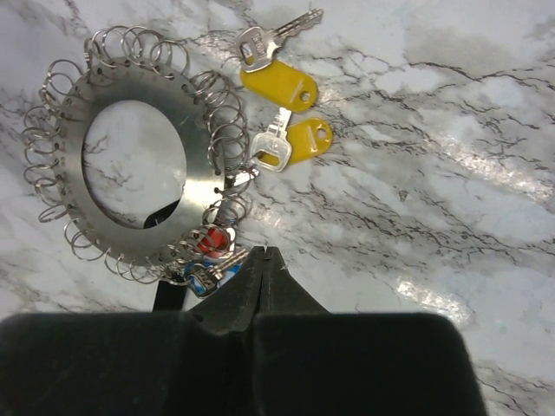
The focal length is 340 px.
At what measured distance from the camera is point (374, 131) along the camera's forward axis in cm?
19.3

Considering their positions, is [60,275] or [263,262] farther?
[60,275]

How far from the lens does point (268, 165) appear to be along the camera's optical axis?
0.687 feet

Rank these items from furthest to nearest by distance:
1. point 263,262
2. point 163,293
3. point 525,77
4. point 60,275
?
point 60,275 → point 163,293 → point 525,77 → point 263,262

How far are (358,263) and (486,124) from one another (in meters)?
0.104

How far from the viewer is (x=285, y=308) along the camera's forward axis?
0.266 feet

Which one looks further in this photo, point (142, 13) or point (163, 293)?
point (163, 293)

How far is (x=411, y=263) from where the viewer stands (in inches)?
8.00

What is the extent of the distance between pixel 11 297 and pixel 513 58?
400mm

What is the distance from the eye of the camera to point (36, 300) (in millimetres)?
284

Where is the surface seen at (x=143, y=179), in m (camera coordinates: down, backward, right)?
(-0.021, -0.236, -0.095)

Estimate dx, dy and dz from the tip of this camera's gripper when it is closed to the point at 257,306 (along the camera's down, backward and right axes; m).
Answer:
(0.004, 0.065, 0.001)

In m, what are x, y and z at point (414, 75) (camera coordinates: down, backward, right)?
(-0.073, -0.183, 0.073)

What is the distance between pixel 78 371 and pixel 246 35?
0.204 meters

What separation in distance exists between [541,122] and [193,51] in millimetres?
198

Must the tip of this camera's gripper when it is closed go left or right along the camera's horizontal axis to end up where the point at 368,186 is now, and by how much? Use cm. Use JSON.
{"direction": "right", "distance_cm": 5.8}

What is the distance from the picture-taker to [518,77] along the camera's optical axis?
0.172 metres

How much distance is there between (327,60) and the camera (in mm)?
192

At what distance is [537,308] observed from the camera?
0.628 feet

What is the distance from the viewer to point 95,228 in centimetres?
24.8

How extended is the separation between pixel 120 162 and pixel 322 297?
6.55 inches

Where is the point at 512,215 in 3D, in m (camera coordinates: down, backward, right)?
(0.003, -0.185, 0.127)

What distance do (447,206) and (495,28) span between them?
9.4 cm

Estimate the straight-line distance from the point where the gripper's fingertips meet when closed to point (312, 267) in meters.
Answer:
0.077

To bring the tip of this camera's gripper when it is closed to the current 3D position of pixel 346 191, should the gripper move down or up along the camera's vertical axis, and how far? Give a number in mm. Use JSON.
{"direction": "up", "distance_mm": 31}

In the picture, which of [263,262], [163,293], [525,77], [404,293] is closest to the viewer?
[263,262]

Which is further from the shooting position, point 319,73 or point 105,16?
point 105,16
